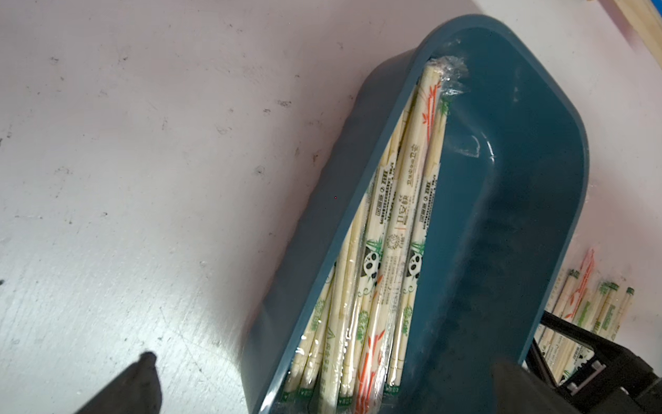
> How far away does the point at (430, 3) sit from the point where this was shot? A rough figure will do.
That's 9in.
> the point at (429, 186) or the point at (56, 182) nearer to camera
The point at (56, 182) is nearer the lens.
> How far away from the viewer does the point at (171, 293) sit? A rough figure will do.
It's about 7in away.
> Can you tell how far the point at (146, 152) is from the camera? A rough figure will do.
I'd estimate 6in.
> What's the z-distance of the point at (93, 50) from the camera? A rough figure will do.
It's 6in away.
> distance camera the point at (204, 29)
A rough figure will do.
That's 6in.
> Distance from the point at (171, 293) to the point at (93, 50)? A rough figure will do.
Close to 4in.
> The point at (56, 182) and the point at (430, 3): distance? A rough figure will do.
Close to 9in.
